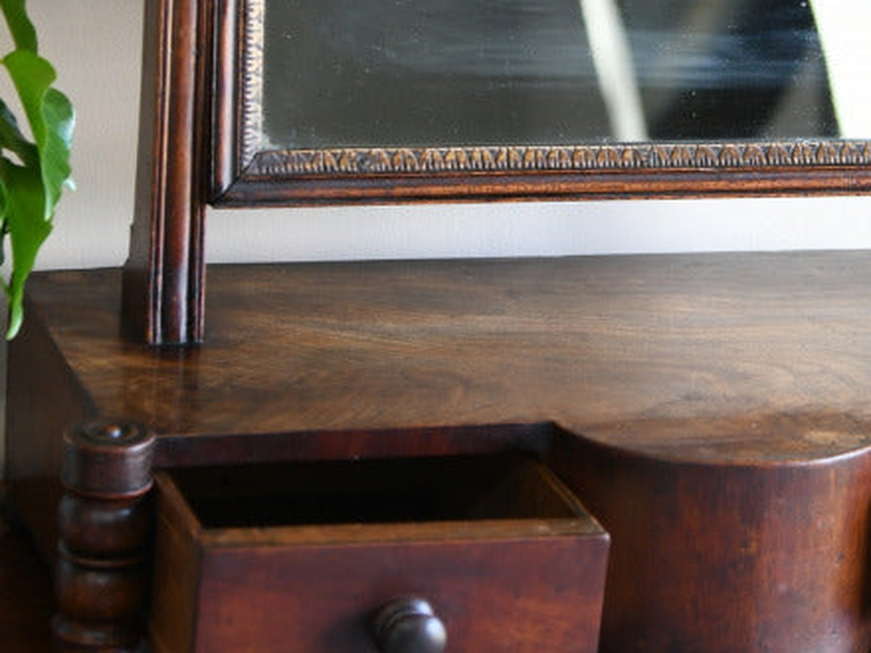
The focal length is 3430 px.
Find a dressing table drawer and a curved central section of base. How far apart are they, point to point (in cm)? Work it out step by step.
Dressing table drawer: at (373, 588), depth ≈ 137.9 cm
Curved central section of base: at (733, 543), depth ≈ 142.9 cm
Gap in the image plane ≈ 14.6 cm
Depth gap = 142.9 - 137.9 = 5.0 cm
Distance = sqrt(gap in the image plane^2 + depth gap^2) = sqrt(14.6^2 + 5.0^2) = 15.4 cm
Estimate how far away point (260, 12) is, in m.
1.53
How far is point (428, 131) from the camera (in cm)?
156.0
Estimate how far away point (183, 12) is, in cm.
150.5
